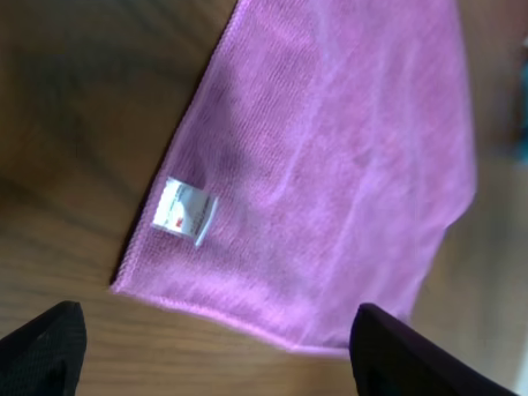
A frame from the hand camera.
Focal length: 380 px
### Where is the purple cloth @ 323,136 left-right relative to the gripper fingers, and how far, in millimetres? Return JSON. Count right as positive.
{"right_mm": 66}

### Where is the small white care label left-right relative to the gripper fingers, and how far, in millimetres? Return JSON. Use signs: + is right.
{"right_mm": -12}

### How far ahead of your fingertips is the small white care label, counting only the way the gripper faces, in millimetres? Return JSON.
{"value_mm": 81}

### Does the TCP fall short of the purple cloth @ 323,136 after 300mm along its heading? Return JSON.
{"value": false}

